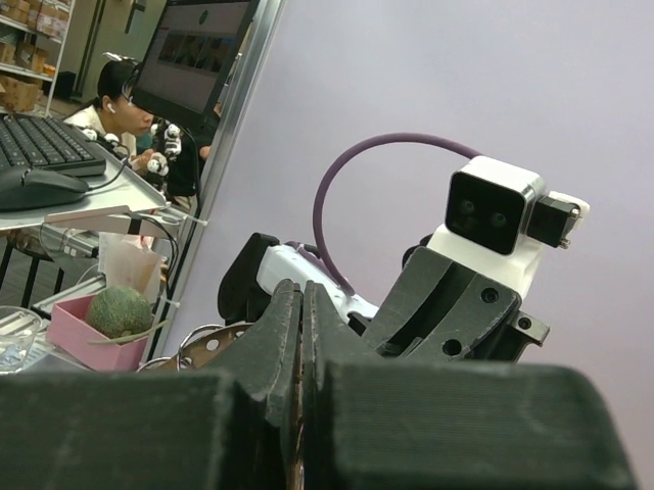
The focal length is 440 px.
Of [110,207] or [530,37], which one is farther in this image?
[530,37]

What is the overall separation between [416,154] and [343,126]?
122 millimetres

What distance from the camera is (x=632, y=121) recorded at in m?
0.658

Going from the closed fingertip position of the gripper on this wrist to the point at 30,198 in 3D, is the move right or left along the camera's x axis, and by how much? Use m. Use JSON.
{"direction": "left", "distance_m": 0.281}

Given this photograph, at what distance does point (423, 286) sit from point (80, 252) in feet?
4.013

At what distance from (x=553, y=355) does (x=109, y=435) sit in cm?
83.0

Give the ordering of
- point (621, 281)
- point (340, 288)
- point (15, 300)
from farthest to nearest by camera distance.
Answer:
1. point (15, 300)
2. point (621, 281)
3. point (340, 288)

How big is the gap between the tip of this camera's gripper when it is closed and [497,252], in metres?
0.142

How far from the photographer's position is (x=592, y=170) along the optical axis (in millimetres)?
677

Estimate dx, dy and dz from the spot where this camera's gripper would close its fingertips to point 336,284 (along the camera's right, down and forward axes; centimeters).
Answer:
(2.3, 2.0, 26.4)

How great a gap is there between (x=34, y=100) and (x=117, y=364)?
464.9cm

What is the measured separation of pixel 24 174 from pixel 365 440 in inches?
19.64

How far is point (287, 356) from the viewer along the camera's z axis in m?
0.085

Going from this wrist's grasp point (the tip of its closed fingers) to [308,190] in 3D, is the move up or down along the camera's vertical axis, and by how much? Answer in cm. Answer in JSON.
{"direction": "up", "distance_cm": 10.6}

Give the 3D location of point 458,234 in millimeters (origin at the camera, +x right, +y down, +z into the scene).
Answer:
(74, -6, 254)

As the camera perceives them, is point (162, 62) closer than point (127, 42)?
Yes

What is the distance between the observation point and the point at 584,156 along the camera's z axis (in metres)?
0.674

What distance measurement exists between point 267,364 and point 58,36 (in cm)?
530.3

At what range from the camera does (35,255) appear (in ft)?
4.690

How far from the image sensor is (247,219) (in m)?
0.734

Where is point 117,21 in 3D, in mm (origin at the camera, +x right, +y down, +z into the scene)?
(-2131, -2264, 4281)

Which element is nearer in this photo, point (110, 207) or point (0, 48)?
point (110, 207)

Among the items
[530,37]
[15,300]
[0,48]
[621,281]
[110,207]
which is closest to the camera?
[110,207]

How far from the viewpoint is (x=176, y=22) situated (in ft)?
2.227

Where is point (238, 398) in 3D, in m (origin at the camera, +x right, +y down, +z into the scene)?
(-0.008, 0.014, 0.039)

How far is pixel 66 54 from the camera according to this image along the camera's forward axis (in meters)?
4.339

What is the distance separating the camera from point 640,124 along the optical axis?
65.8cm
